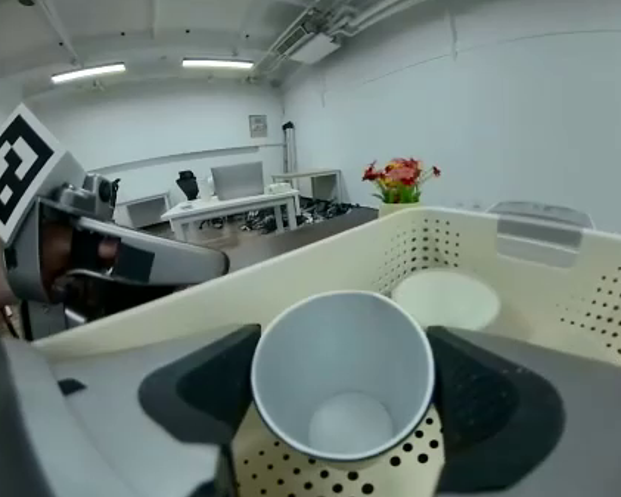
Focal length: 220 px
**Distance from camera to the spot at (242, 95) minus distance to the spot at (486, 199): what is it? Report lengths in meters.**
2.33m

**depth of the white cup seen at (342, 372)
Report lengths in meters.**
0.11m

**Let me know the depth of the spot at (167, 176). Report lengths in meters.**
4.08m

